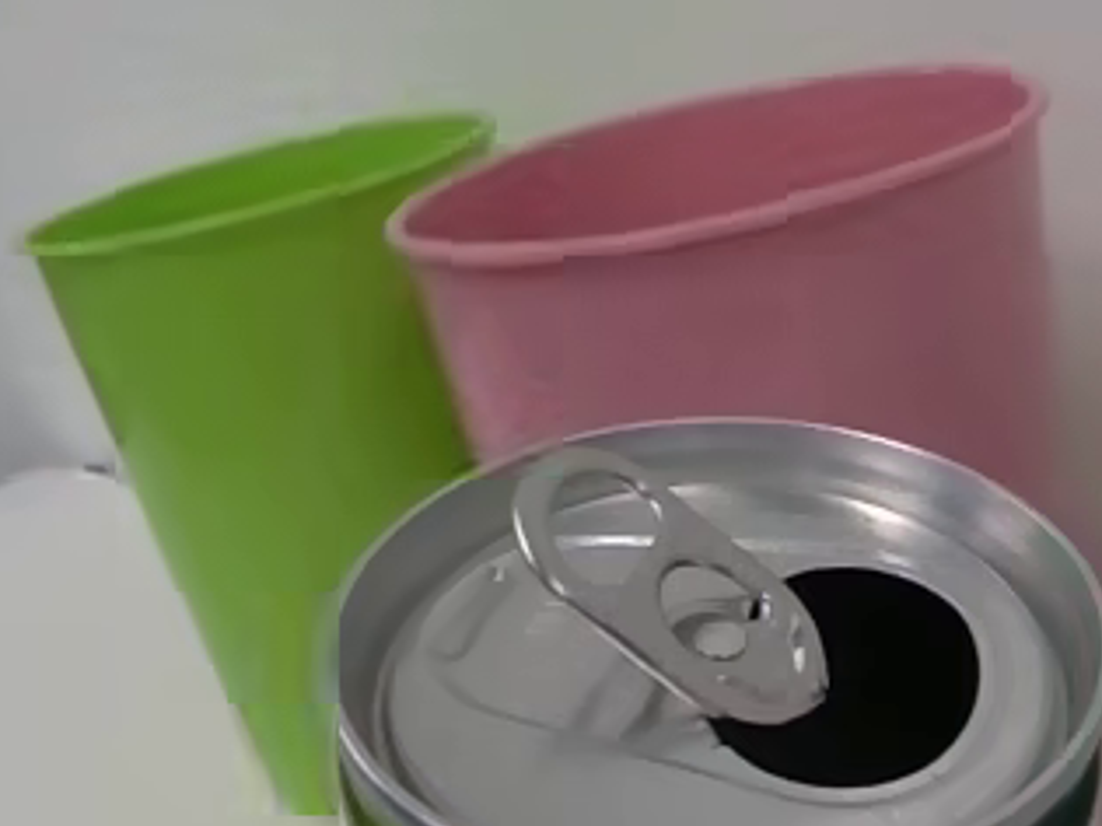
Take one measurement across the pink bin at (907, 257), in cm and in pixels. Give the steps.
Physical size: about 14.9 cm
Edge pixels: (428, 313), (1047, 286)
Size in the image = sqrt((1047 - 428)^2 + (313 - 286)^2) = 620 px
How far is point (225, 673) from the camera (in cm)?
51.0
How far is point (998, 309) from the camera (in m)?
0.31
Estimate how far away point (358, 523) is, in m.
0.45
